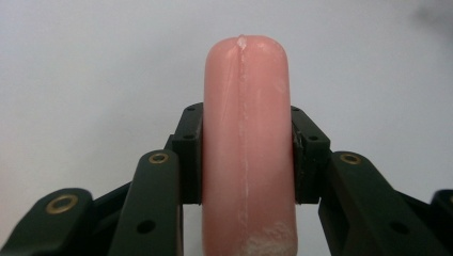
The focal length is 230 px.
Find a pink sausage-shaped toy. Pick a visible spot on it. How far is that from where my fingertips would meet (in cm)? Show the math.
Where the fingertips would meet: pixel (236, 118), depth: about 10.8 cm
Pink sausage-shaped toy: pixel (249, 208), depth: about 6.7 cm
Forward = object depth - fingertip depth = 6.7 - 10.8 = -4.1 cm
Right of the fingertips: about 0.2 cm
Down from the fingertips: about 2.8 cm
Total distance = sqrt(forward^2 + right^2 + down^2) = sqrt((-4.1)^2 + 0.2^2 + 2.8^2) = 5.0 cm
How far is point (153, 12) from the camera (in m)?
0.22
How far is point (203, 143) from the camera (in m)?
0.08
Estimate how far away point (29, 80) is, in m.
0.19
